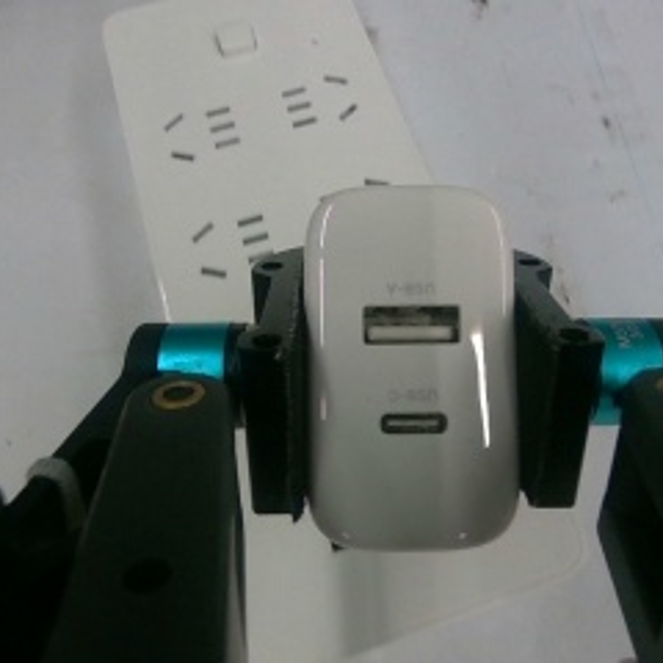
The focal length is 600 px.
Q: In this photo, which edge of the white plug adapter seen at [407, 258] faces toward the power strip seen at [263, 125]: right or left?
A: left
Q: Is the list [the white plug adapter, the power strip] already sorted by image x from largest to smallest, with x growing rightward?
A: yes
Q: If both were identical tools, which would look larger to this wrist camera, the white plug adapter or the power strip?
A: the white plug adapter
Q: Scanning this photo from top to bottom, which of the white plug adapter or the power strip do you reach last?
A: the white plug adapter
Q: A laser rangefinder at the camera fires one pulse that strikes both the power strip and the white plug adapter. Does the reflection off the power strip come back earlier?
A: no
